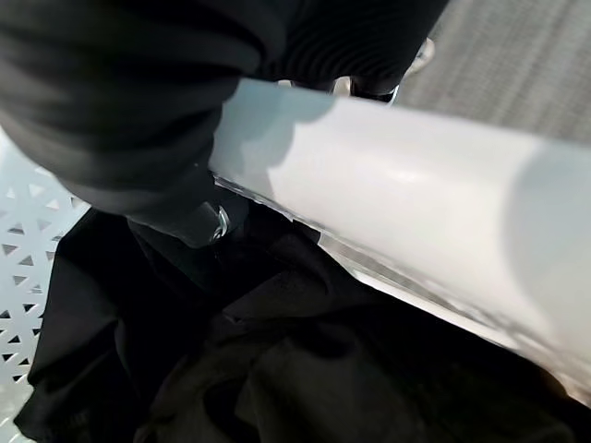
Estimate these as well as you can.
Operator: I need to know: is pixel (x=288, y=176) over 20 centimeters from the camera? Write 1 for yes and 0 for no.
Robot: 0
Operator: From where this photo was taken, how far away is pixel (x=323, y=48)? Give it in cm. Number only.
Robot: 6.7
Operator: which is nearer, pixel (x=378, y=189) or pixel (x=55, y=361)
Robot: pixel (x=378, y=189)
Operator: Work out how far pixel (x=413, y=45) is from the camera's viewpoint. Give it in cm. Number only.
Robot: 7.5
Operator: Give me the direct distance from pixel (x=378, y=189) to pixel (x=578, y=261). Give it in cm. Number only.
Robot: 3.7
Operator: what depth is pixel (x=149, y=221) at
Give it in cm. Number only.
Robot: 8.4
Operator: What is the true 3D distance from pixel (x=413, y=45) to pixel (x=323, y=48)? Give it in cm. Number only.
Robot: 2.6
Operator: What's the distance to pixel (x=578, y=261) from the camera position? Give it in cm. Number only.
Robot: 5.0
